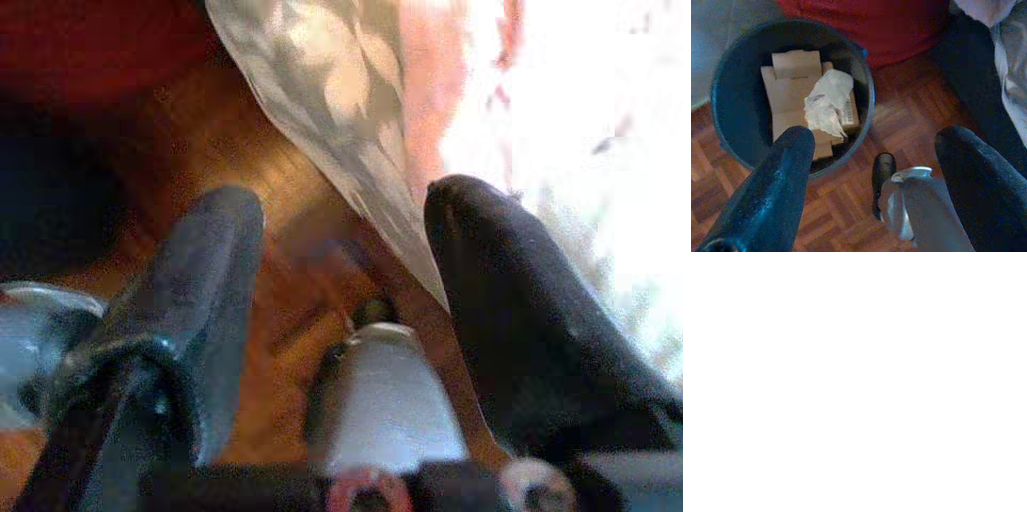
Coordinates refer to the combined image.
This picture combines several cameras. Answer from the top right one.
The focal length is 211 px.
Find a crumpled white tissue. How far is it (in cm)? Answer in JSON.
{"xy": [829, 102], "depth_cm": 49.5}
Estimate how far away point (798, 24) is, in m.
0.398
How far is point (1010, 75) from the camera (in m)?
0.377
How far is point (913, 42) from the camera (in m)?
0.541
